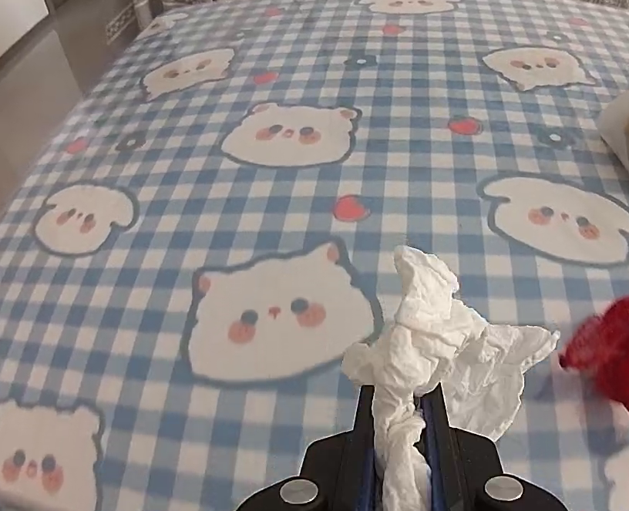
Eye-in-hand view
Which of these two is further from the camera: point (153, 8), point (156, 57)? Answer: point (153, 8)
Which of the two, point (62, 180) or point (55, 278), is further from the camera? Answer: point (62, 180)
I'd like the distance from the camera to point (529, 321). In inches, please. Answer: 8.8
